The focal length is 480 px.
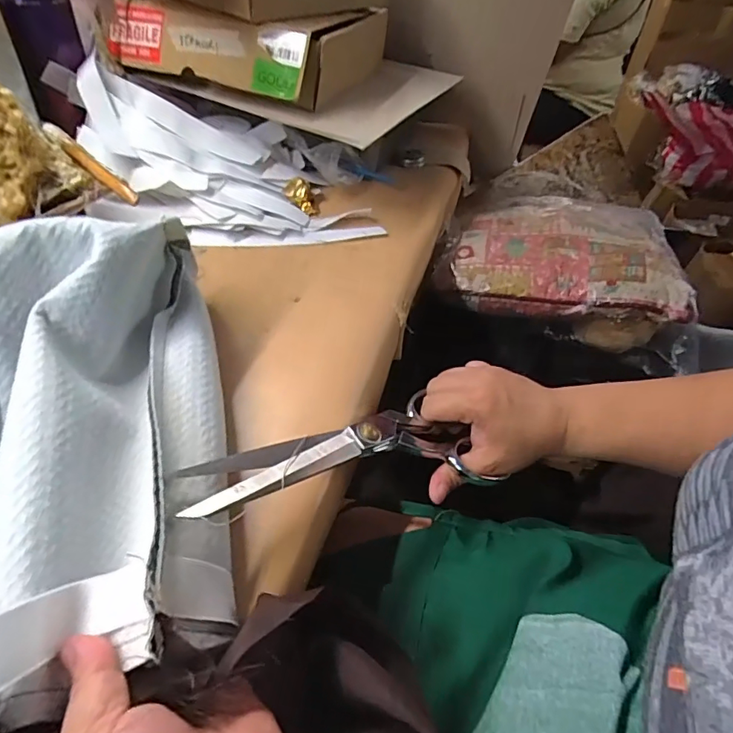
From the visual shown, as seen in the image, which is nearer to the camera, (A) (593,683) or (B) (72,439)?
(A) (593,683)

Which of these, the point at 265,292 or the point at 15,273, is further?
the point at 265,292

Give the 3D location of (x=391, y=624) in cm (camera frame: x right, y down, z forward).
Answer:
(1.7, 16.6, 32.4)

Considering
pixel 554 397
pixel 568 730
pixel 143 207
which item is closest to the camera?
pixel 568 730

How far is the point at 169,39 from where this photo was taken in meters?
0.49

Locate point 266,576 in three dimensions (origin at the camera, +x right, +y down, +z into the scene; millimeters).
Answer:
(-55, 114, 274)

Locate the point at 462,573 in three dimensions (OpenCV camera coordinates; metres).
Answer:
(0.064, 0.136, 0.329)

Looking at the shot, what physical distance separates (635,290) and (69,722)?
559 mm

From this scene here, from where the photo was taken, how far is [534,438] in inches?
13.36

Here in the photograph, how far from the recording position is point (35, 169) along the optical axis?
36.8 cm

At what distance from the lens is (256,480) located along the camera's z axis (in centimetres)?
26.4

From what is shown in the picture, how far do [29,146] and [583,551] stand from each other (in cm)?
49.3

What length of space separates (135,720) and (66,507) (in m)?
0.10

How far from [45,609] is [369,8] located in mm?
669

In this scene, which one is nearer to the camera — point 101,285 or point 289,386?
point 101,285

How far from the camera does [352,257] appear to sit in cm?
48.8

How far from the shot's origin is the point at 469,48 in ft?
2.08

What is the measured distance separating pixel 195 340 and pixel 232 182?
0.27m

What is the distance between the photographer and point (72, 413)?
26.4 cm

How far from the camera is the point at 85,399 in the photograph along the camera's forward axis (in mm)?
276

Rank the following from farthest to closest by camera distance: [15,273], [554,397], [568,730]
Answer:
[554,397], [15,273], [568,730]

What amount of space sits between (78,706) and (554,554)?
26.8 centimetres

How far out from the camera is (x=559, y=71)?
4.376 ft
